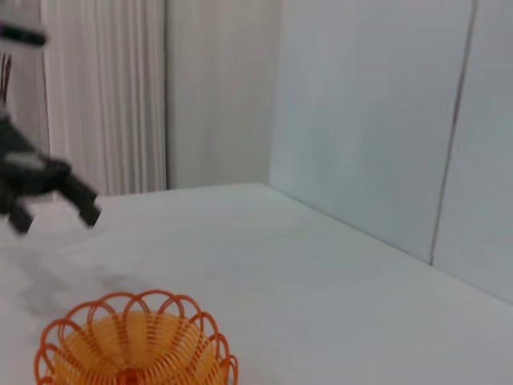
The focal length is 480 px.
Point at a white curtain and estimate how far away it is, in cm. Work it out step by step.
Location: (105, 89)
Edges: (47, 97), (163, 96)
Span in the image = sqrt((163 - 47)**2 + (97 - 96)**2) = 116 px
True span ~ 37.5 cm
Depth = focal length * true span / span in the image = 480 * 37.5 / 116 = 155.2 cm
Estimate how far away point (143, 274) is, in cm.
53.8
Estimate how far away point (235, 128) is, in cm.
128.9
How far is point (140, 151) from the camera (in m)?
1.763
